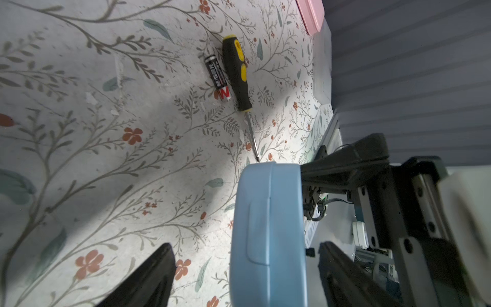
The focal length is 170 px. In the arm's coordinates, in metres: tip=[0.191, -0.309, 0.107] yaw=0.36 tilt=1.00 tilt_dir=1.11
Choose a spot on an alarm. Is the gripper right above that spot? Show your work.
Alarm: at (265, 226)
Where the gripper would land: (245, 250)
Offset right in the image ≈ -0.009 m (measured parallel to the ground, though from here the point appears right of the landing spot)
Offset up in the image ≈ 0.017 m
Image right, in the arm's axes = (cos(yaw), sin(yaw)) = (cos(0.36), sin(0.36)) = (0.936, 0.352)
Image up, in the arm's axes = (-sin(yaw), cos(yaw)) = (-0.352, 0.936)
Move = offset right × image right + offset up × image up = -0.009 × (0.936, 0.352) + 0.017 × (-0.352, 0.936) = (-0.014, 0.013) m
Goal = tip + move = (0.191, -0.309) + (-0.014, 0.013) = (0.177, -0.296) m
Distance to move = √((-0.014)² + 0.013²) = 0.019 m
Lined up (within 0.02 m)? 0.019 < 0.02, so yes
